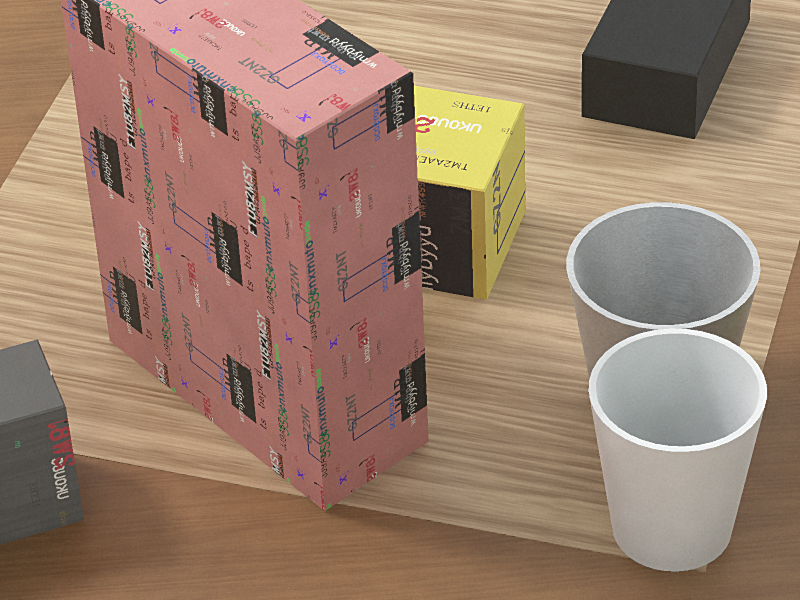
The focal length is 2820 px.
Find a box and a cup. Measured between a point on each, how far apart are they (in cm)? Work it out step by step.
Box: at (259, 225), depth ≈ 115.7 cm
Cup: at (675, 407), depth ≈ 121.7 cm
Gap in the image plane ≈ 19.3 cm
Depth gap = 121.7 − 115.7 = 6.0 cm
Straight-line distance = √(gap in the image plane² + depth gap²) = √(19.3² + 6.0²) = 20.2 cm
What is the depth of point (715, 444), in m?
1.145
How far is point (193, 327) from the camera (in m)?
1.251
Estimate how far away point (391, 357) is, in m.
1.217
